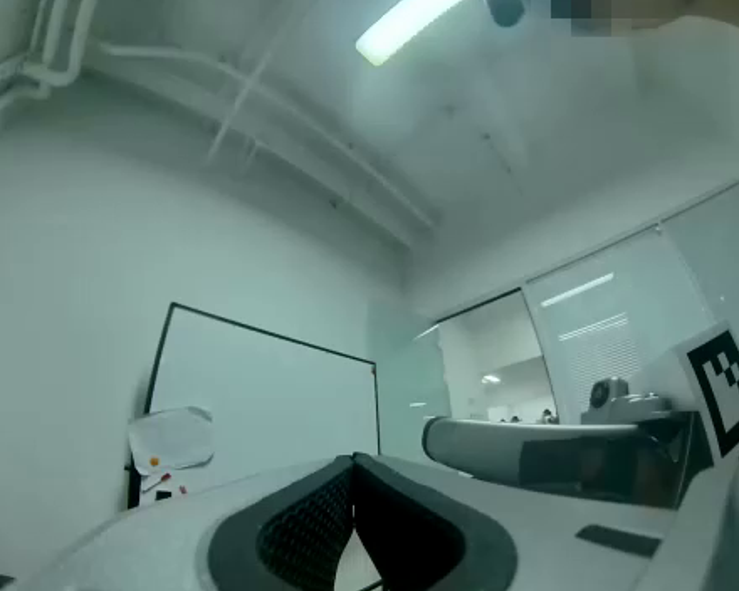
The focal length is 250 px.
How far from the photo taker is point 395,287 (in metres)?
2.916

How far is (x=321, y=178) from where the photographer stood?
2176mm

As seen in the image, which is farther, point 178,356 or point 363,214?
point 363,214

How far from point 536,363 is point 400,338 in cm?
129.5

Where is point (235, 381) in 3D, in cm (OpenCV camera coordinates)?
(-55.1, 35.1, 91.6)

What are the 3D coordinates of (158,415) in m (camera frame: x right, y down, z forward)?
(-0.727, 0.399, 0.638)

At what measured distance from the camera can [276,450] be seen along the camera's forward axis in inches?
35.49

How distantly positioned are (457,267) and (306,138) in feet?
6.241

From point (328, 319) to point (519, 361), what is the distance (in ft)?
5.902

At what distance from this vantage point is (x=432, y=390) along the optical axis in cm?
211.6

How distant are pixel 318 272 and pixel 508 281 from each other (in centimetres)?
168.3

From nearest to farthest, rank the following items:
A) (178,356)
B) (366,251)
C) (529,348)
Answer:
(178,356) < (529,348) < (366,251)

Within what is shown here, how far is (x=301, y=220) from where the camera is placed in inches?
87.54

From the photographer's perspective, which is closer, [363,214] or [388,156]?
[388,156]

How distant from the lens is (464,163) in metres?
2.466

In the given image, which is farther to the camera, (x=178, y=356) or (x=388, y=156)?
(x=388, y=156)

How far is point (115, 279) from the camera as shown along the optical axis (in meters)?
0.915

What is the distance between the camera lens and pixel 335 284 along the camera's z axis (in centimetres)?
217.2

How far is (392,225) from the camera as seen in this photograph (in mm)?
2782

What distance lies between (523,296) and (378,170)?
183.5 centimetres

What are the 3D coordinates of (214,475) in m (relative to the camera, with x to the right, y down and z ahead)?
(-0.561, 0.650, 0.675)

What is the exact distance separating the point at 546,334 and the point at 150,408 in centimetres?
256.5

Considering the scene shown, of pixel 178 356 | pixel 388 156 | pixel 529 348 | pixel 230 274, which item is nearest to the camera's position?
pixel 178 356
